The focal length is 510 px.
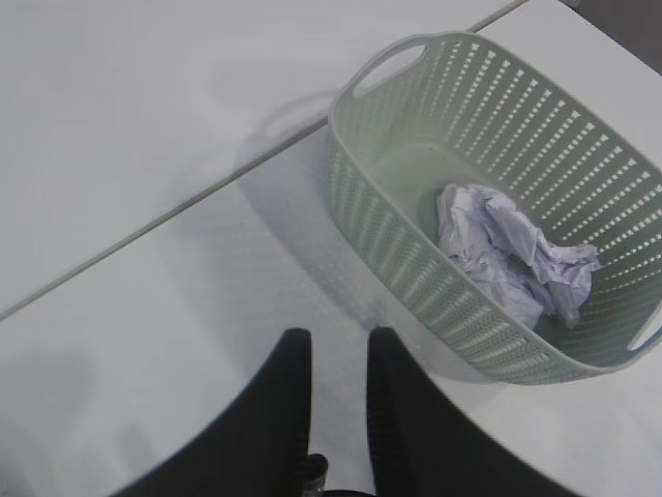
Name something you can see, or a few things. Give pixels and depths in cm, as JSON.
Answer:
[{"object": "waste paper", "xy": [512, 260], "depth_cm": 34.4}, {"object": "basket", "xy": [383, 222], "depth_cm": 27.6}, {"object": "white desk", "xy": [156, 312], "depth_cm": 30.7}]

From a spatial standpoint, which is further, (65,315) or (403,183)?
(403,183)

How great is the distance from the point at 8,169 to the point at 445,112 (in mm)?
306

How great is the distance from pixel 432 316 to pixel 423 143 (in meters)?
0.160

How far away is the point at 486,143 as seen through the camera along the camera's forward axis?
38.8 centimetres

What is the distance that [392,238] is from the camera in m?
0.279

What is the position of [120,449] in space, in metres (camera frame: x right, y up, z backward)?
(-0.111, -0.114, -0.269)

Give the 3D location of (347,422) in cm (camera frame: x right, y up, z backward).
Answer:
(0.9, -11.1, -29.6)

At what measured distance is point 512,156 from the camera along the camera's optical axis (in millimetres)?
380

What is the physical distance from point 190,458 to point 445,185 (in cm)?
34.6

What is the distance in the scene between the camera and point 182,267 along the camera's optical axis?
0.324 meters

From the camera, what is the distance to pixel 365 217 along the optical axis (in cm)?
29.3

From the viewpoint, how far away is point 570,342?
321mm

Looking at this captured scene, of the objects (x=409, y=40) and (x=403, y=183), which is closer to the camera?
(x=409, y=40)

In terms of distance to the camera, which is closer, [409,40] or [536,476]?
[536,476]

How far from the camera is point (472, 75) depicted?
36.2 cm

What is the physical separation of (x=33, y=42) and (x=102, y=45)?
4.9 centimetres

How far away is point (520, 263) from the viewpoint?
0.344 meters
